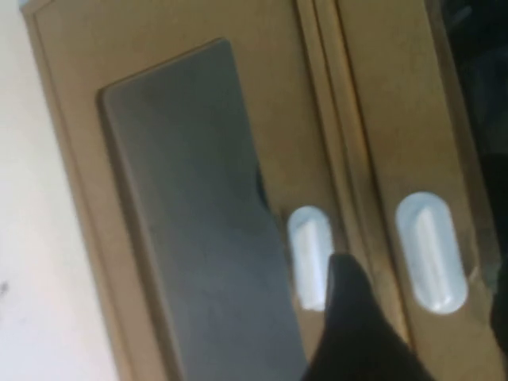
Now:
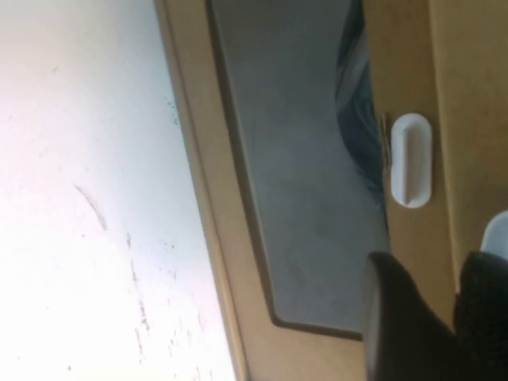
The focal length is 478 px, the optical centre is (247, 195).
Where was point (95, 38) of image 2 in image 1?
out of view
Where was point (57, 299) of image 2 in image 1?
out of view
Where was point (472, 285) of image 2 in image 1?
on the gripper
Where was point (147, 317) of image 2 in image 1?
out of view
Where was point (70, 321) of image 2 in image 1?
out of view
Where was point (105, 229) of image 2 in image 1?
out of view
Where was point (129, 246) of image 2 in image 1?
out of view
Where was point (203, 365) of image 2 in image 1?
out of view
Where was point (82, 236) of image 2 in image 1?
out of view
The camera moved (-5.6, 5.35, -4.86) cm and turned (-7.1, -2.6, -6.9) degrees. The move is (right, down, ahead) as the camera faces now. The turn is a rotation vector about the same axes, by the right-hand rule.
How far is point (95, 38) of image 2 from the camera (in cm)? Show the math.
In image 1: out of view, so can't triangulate
Depth by eye ~ 21.8 cm
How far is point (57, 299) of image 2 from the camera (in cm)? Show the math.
In image 1: out of view, so can't triangulate
Depth by eye ~ 19.9 cm
